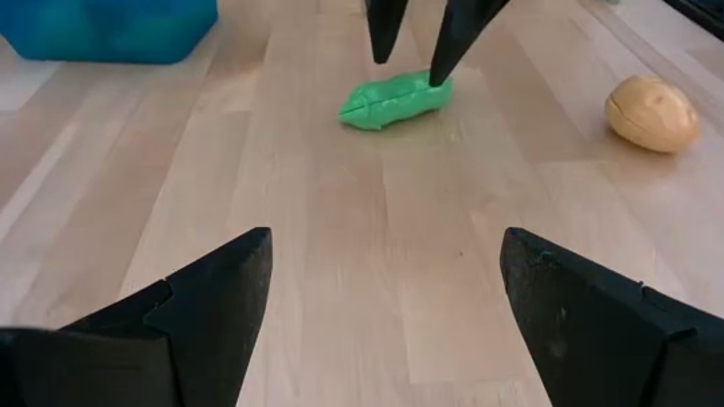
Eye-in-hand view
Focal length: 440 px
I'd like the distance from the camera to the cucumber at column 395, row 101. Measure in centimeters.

29.7 cm.

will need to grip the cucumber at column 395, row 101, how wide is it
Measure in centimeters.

3.0 cm.

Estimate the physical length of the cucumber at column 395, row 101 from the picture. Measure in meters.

0.082 m.

